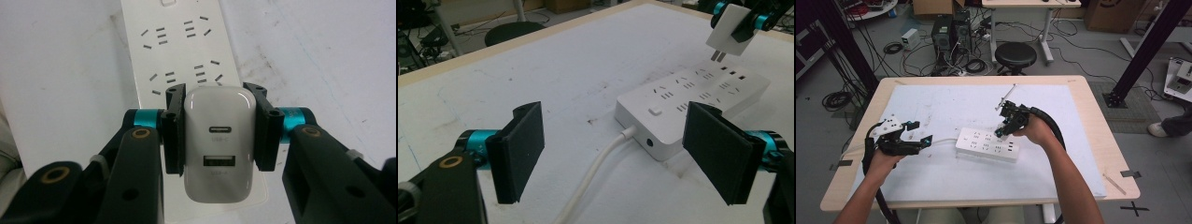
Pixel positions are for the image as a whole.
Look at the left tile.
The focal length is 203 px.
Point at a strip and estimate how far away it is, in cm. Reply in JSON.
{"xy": [179, 47], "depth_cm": 17.4}
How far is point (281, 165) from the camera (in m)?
0.182
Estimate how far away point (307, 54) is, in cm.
19.3
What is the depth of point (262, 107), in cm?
9.1
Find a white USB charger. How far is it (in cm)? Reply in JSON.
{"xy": [220, 144], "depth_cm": 9.8}
